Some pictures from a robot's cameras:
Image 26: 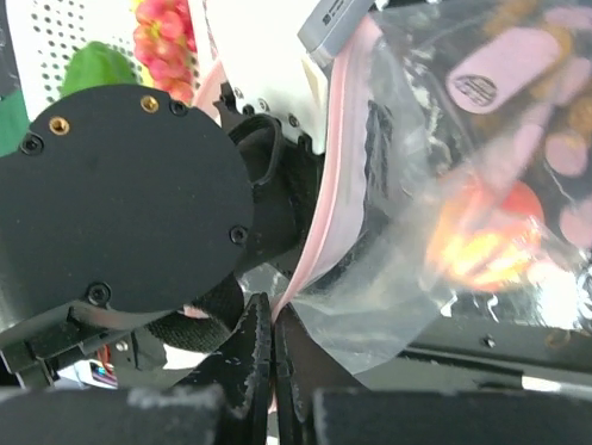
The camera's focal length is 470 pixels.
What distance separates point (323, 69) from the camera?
16.6cm
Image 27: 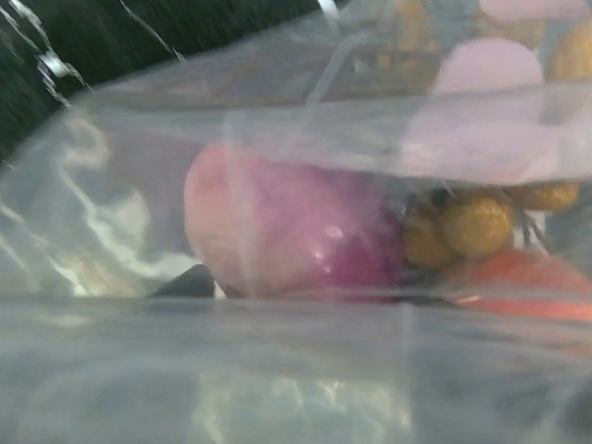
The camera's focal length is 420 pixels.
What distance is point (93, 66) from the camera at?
15.3cm
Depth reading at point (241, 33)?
16.2cm
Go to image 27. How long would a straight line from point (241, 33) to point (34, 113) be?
8.1cm
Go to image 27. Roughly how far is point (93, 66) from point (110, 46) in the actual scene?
1.0cm
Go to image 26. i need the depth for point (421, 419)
3.2cm
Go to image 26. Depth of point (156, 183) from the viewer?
12.0cm
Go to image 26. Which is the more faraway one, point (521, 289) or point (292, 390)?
point (521, 289)
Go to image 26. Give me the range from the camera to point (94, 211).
11.1cm
